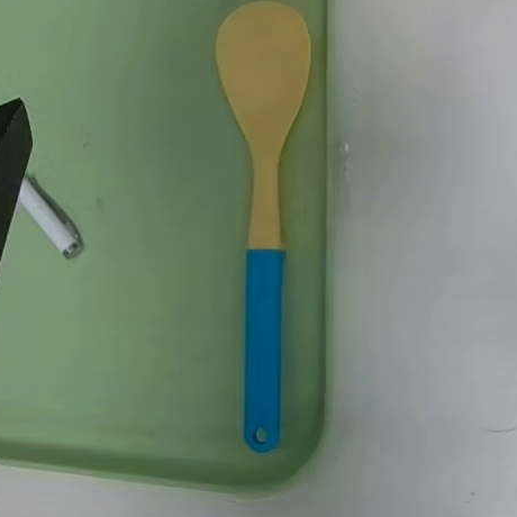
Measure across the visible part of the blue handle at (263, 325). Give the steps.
True size: about 7.7 cm
Endpoints: (262, 452), (265, 250)
Size in pixels = sqrt((265 - 262)^2 + (452 - 250)^2) = 202 px
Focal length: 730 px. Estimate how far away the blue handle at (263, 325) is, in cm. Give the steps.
Depth = focal length * true size / size in pixels = 730 * 7.7 / 202 = 27.8 cm
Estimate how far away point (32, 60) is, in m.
0.352
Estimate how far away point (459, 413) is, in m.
0.279
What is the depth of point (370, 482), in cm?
28.4
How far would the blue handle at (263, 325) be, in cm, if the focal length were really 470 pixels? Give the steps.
Depth = focal length * true size / size in pixels = 470 * 7.7 / 202 = 17.9 cm
